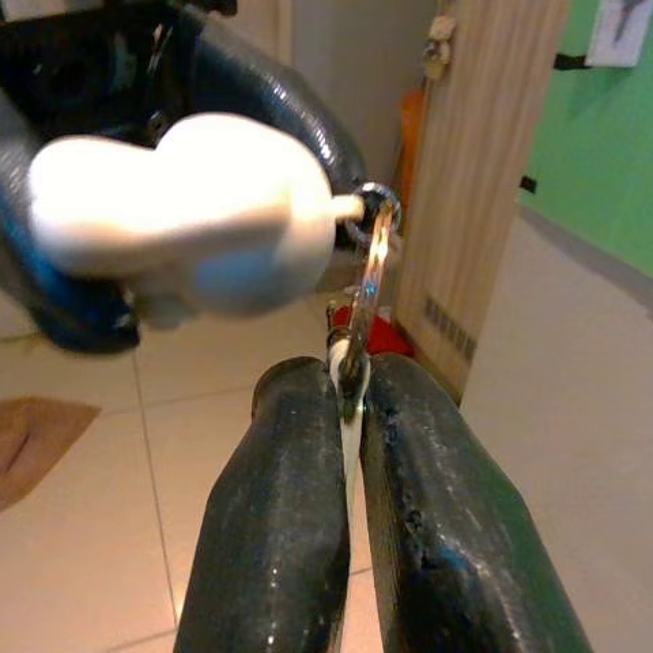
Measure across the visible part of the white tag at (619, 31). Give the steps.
Real size ~ 5.0 cm
Edges: (594, 25), (644, 38)
Size in the image = sqrt((644 - 594)**2 + (38 - 25)**2) = 52 px
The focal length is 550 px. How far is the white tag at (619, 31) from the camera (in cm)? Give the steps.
Depth = focal length * real size / size in the image = 550 * 5.0 / 52 = 52.9 cm
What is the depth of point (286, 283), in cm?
7.1
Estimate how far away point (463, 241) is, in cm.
108.6
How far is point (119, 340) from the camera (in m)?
0.07
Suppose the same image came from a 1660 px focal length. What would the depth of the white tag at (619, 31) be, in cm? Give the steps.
Depth = focal length * real size / size in the image = 1660 * 5.0 / 52 = 159.6 cm
